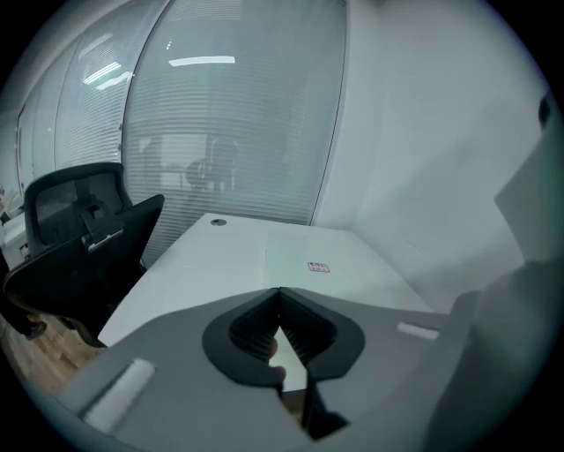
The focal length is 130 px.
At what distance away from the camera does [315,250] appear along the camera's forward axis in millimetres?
460

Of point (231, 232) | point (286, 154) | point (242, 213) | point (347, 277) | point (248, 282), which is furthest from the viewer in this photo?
point (242, 213)

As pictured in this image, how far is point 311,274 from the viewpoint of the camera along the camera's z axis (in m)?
0.344

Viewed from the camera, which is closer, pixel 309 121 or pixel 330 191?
pixel 309 121

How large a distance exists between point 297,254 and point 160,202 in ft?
1.573

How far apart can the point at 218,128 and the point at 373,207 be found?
2.622 feet

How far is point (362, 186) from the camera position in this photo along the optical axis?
640 millimetres

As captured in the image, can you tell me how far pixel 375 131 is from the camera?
0.522 metres

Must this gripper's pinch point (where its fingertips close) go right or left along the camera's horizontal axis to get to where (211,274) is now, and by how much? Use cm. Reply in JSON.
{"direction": "left", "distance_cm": 16.6}

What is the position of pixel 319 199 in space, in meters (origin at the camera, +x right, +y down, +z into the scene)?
(0.198, -0.123, 0.648)

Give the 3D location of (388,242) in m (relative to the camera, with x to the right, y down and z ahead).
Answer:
(0.482, 0.084, 0.494)

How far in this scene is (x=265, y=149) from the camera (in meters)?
0.520

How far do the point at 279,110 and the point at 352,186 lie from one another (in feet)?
1.660

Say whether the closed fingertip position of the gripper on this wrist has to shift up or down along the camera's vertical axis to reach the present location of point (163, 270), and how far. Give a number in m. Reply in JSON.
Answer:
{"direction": "down", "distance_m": 0.057}

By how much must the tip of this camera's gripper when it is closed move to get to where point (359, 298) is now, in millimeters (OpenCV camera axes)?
(193, 137, 168)

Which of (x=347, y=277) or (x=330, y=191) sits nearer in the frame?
(x=347, y=277)

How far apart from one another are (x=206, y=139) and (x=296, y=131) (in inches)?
15.06

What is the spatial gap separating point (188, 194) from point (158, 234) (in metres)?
0.314

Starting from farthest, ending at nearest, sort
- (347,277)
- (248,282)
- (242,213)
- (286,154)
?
(242,213) > (286,154) > (347,277) > (248,282)

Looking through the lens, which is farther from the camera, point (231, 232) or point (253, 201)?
point (253, 201)

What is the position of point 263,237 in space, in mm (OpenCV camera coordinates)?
(-63, 50, 479)

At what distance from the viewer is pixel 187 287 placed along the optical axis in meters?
0.227

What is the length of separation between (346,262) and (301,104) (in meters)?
0.663

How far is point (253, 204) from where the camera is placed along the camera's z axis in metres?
0.614

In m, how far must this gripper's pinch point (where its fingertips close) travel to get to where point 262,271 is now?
0.229

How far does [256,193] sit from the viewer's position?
0.595 meters

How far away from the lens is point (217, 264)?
311 mm
